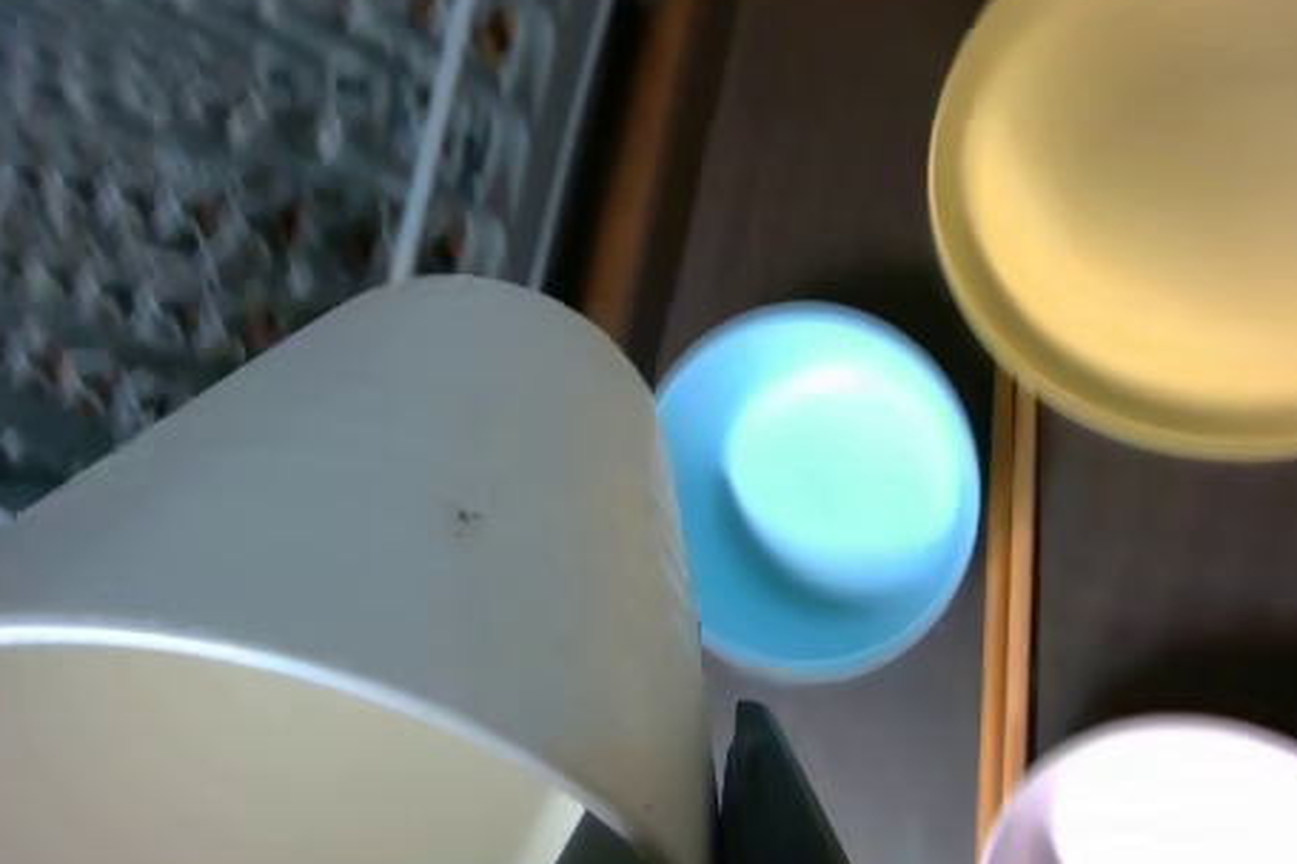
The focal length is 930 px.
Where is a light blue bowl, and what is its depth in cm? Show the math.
Pixel: (819, 434)
Edge pixels: (792, 303), (864, 672)
Span in pixels = sqrt((864 - 792)^2 + (672 - 303)^2) = 376 px
True span: about 12.9 cm
Distance from the camera = focal length * true span / span in pixels = 930 * 12.9 / 376 = 31.9 cm
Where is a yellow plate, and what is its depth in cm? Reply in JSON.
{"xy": [1275, 141], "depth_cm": 29.0}
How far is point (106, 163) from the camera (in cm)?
51.5
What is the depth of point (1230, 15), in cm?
29.6
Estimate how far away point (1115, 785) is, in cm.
28.0
